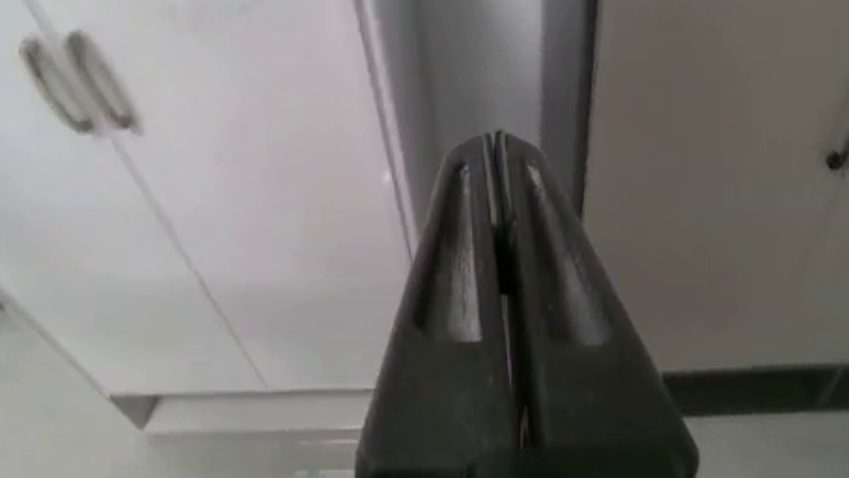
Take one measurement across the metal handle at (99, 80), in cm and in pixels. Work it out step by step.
Physical size: about 11.5 cm
Edge pixels: (70, 36), (131, 127)
Size in the image = sqrt((131 - 70)^2 + (127 - 36)^2) = 110 px
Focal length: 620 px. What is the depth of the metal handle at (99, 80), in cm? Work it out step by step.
Distance = focal length * physical size / size in the image = 620 * 11.5 / 110 = 64.8 cm
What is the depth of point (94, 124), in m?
0.669
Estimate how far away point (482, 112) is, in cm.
105.1
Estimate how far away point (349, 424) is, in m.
1.054
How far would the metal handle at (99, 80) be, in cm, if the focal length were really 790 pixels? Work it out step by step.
Distance = focal length * physical size / size in the image = 790 * 11.5 / 110 = 82.6 cm
